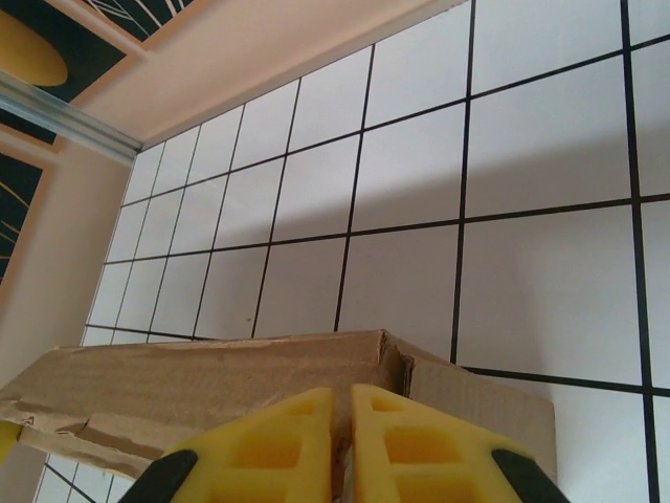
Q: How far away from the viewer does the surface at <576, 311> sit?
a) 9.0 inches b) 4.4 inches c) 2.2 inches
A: a
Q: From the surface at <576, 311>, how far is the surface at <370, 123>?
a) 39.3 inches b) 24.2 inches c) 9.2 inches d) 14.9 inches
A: c
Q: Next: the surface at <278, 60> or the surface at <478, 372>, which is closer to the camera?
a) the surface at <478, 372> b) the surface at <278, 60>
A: a
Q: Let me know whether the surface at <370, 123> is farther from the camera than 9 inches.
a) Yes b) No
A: a
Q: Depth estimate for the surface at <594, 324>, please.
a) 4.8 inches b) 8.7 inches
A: b
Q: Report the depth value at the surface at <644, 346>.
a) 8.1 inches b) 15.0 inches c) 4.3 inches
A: a
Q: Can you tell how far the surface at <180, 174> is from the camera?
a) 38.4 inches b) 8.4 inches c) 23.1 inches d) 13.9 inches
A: c
